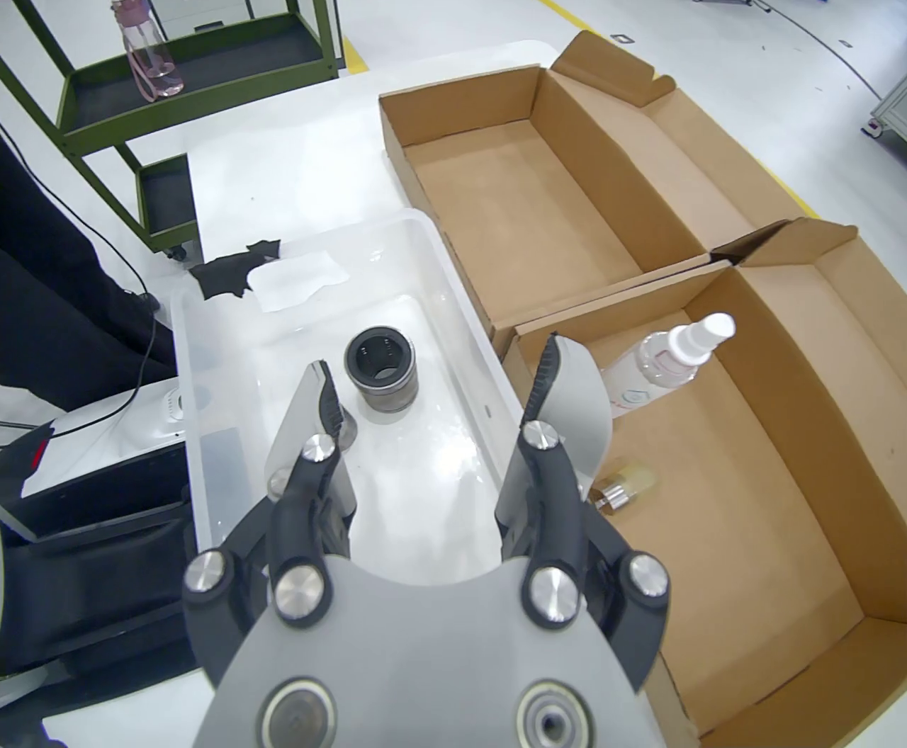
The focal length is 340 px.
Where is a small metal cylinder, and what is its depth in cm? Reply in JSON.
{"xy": [379, 359], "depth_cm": 27.9}
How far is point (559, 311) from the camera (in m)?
0.26
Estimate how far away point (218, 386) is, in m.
0.26
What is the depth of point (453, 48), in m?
1.73
